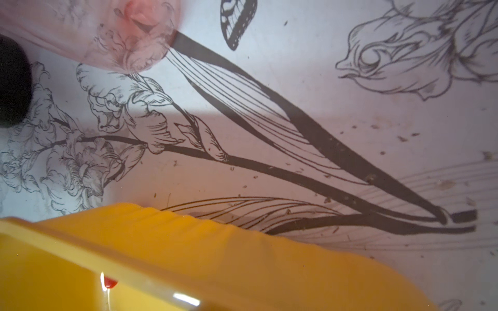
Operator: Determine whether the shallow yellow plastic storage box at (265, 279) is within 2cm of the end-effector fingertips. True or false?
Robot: false
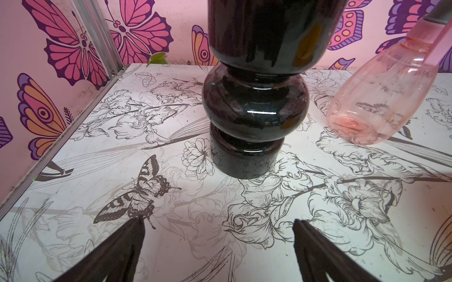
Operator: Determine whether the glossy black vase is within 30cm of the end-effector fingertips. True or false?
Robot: true
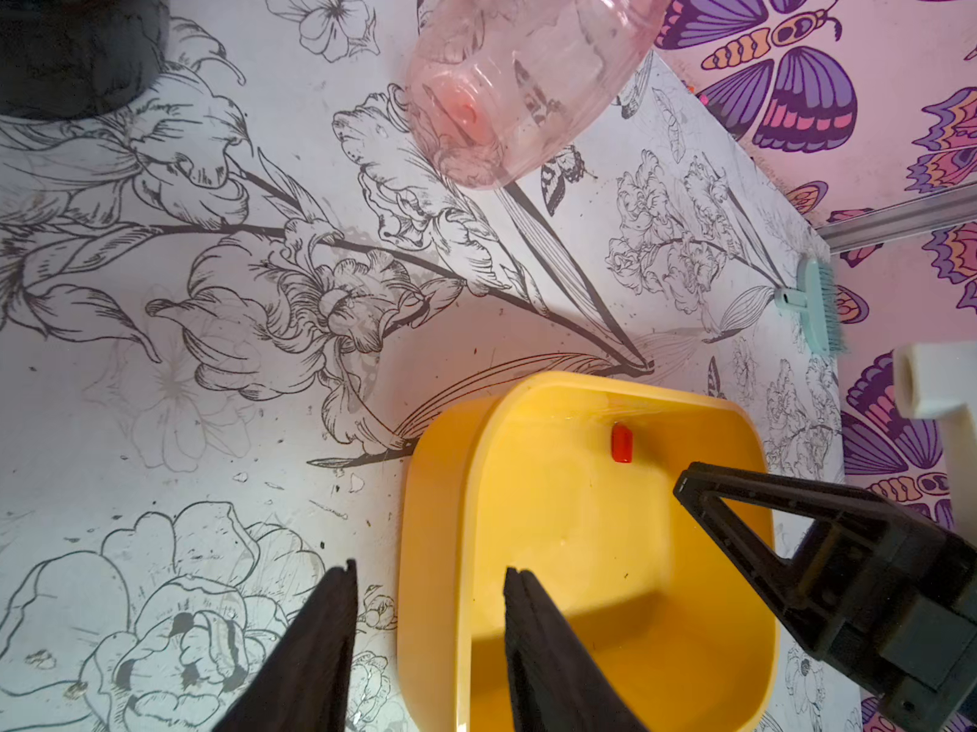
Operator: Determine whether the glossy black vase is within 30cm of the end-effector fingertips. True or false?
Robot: true
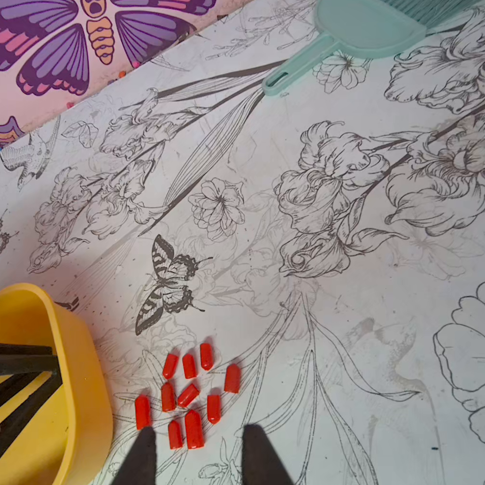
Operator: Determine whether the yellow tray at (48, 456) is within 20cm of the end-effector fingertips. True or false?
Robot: false
